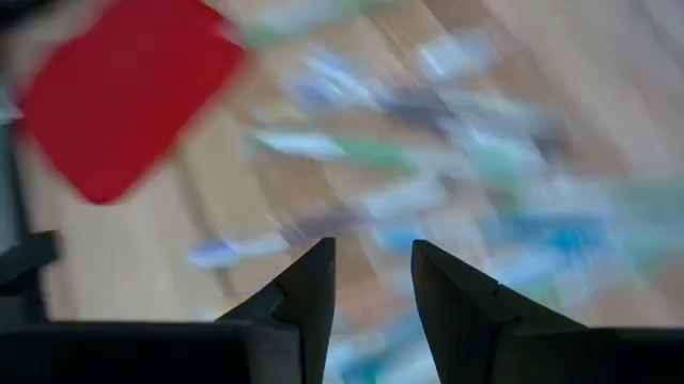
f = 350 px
Between the spot at (48, 20) and the spot at (327, 204), the greater distance from the camera belongs to the spot at (48, 20).
Between the spot at (408, 325) and the spot at (235, 177), the greater distance from the camera belongs to the spot at (235, 177).
Between the spot at (219, 139) and the spot at (517, 114), the greater distance from the camera belongs to the spot at (219, 139).
